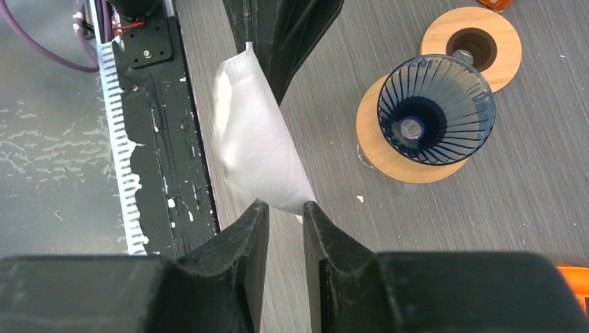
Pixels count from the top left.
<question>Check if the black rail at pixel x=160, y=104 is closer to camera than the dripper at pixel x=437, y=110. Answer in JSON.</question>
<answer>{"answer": false}</answer>
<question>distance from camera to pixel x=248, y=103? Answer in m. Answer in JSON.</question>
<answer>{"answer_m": 0.137}</answer>
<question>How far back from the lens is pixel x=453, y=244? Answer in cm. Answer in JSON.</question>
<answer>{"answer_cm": 37.5}</answer>
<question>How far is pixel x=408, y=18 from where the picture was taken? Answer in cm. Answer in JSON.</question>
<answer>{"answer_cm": 41.4}</answer>
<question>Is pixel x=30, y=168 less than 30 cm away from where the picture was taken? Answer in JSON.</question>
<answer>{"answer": false}</answer>
